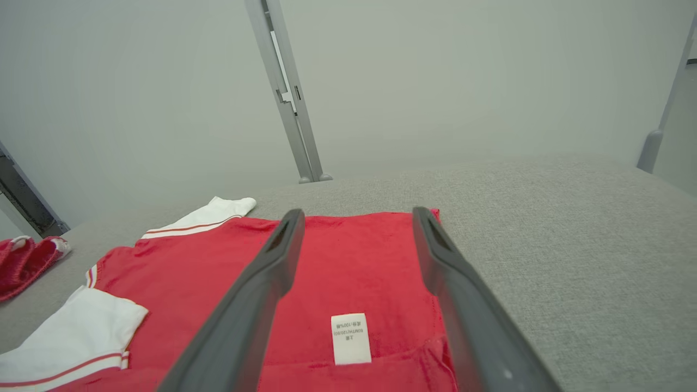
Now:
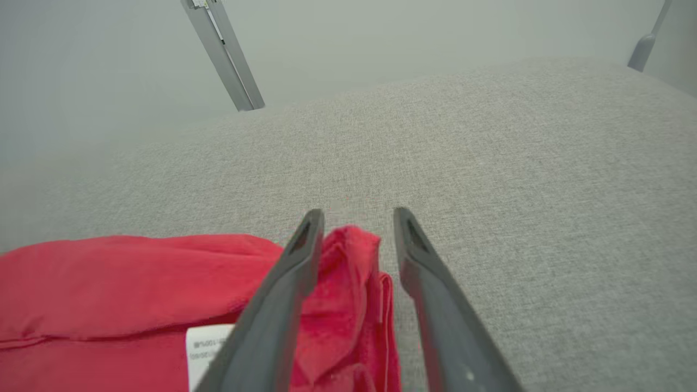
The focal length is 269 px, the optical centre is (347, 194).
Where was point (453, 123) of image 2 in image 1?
[489, 201]
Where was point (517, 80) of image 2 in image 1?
[535, 172]
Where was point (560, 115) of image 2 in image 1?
[568, 199]
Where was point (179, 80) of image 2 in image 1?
[258, 152]
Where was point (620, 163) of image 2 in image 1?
[610, 234]
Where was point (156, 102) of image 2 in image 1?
[236, 167]
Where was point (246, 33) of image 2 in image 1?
[317, 121]
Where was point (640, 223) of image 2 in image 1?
[621, 272]
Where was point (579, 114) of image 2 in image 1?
[582, 199]
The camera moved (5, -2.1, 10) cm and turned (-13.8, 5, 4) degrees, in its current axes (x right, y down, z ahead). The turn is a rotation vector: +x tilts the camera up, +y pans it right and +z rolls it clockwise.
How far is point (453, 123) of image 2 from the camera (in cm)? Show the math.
Same point in image 1: (489, 201)
Lens distortion: small
Without the rotation = (489, 201) rotated by (13.8, -5, -4) degrees = (461, 127)
Disparity in x = 461 − 453 = 8 px, too small to triangulate
Depth ≈ 23.3 cm
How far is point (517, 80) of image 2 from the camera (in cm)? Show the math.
Same point in image 1: (535, 172)
Lens distortion: small
Without the rotation = (535, 172) rotated by (13.8, -5, -4) degrees = (507, 95)
Disparity in y = 95 − 80 = 15 px
Pixels from centre = 95 − 194 = -99 px
Depth = (focal length × move down − pixels from centre × move ahead) / disparity = (269 × (-2.1) − (-99) × 10) / 15 = (-564.9 − (-990)) / 15 = 425.1 / 15 = 28.3 cm
